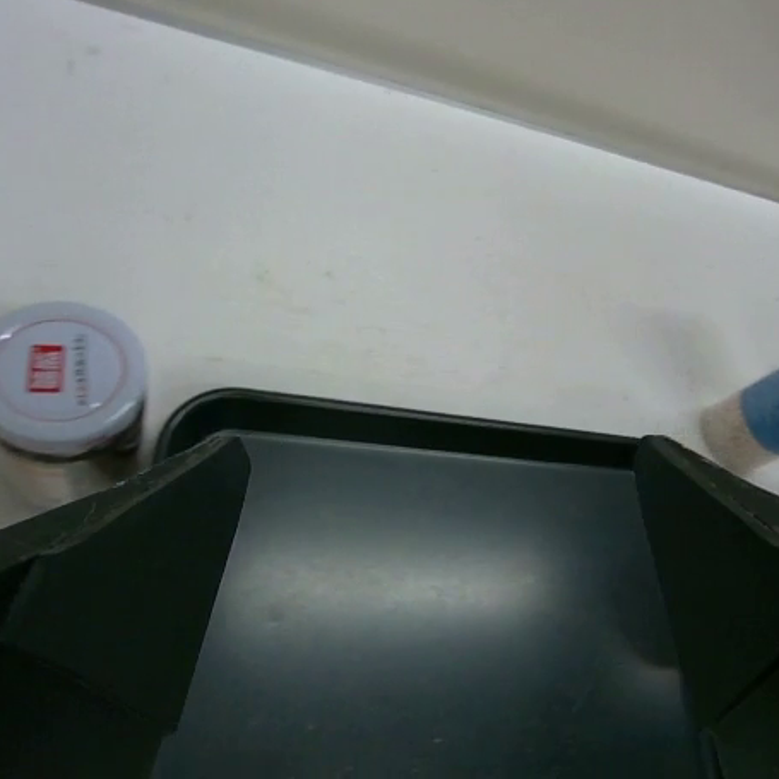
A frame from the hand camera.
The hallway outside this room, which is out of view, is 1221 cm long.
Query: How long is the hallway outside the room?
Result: The hallway is 1221 cm long.
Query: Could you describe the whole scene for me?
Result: A gripper's two dark fingers reach over a shiny black tray that rests on a white, slightly marked surface. To the left stands a container with a pale round lid bearing a red label, and a blue and beige object pokes in from the right. A plain, pale strip runs diagonally across the top.
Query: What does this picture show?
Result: It shows a dark tray on a white surface between two black gripper fingers, with a pale-lidded jar on the left and a blue and beige object at the right edge.
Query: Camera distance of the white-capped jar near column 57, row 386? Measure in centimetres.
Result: 25.0 centimetres.
